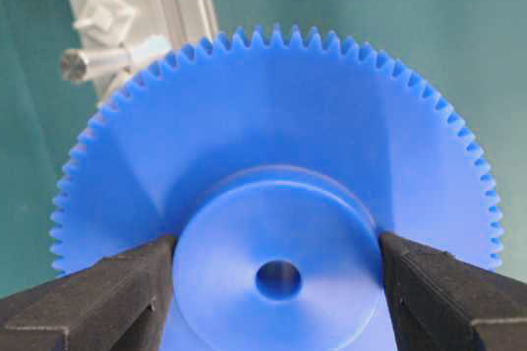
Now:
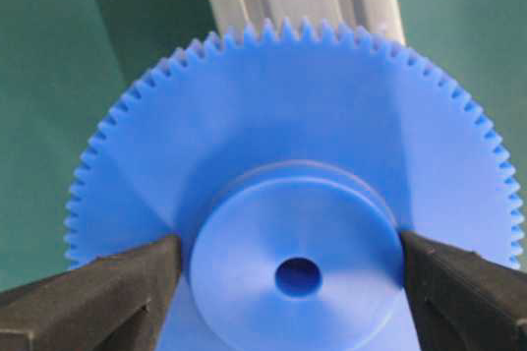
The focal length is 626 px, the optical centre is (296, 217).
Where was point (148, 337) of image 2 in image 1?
on the gripper
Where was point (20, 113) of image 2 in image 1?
out of view
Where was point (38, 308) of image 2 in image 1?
on the gripper
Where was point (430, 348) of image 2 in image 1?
on the gripper
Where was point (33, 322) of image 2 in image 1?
on the gripper
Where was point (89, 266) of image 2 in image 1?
on the gripper
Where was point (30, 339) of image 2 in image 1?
on the gripper
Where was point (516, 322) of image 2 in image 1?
on the gripper
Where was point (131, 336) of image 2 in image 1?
on the gripper
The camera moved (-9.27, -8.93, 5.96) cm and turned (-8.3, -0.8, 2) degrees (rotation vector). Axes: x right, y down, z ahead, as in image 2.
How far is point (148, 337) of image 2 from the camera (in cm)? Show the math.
In image 1: it moves with the camera, so can't triangulate
Estimated depth ≈ 14.4 cm
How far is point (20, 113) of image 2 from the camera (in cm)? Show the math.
In image 1: out of view, so can't triangulate
Estimated depth ≈ 26.8 cm
